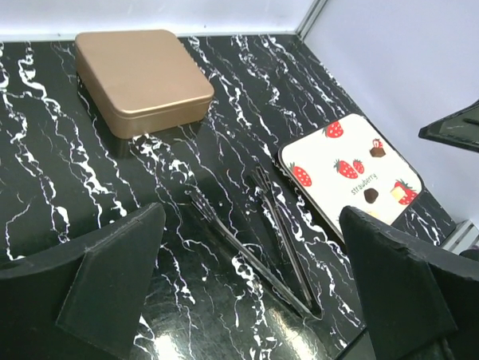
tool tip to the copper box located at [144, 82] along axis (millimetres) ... 356
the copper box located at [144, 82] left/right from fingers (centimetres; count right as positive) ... -18.4
